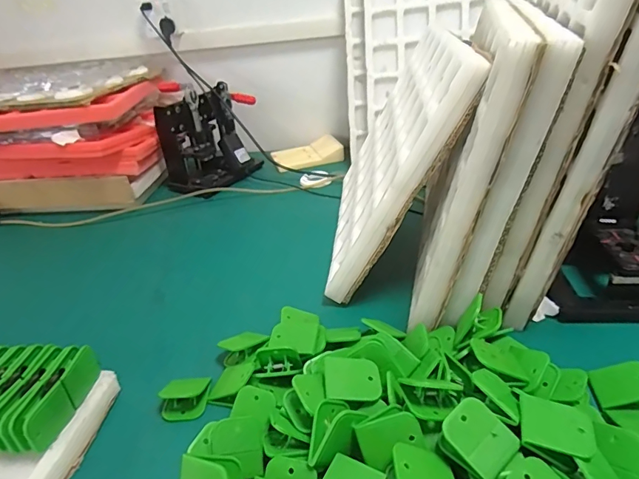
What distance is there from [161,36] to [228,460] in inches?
39.24

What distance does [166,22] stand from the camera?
42.21 inches

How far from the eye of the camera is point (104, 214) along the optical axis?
0.952 metres

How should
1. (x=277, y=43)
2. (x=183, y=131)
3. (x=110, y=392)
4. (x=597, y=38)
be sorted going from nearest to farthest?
(x=597, y=38), (x=110, y=392), (x=183, y=131), (x=277, y=43)

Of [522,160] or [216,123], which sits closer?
[522,160]

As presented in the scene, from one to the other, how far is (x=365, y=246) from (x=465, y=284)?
0.440ft

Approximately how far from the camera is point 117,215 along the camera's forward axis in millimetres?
943

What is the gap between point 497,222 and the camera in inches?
18.39

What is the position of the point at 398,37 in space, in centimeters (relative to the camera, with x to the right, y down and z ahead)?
(16.9, -43.4, 96.8)

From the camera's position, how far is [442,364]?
17.73 inches

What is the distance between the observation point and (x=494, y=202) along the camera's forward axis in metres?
0.456

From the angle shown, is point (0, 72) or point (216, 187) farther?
point (0, 72)

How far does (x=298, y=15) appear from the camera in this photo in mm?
1100

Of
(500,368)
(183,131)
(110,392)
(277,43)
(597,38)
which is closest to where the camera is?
(597,38)

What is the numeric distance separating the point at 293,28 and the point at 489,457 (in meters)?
1.059

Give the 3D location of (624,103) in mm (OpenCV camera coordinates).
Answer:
(270, -120, 399)

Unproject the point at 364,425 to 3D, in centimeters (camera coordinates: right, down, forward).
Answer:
(4.0, 16.5, 39.9)

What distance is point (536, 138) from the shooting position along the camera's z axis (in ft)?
1.354

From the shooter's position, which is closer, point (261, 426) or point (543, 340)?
point (261, 426)

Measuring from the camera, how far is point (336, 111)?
1.296 meters

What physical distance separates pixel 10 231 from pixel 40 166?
16.2 cm

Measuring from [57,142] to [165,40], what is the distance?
380mm

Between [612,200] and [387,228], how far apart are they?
0.335 meters
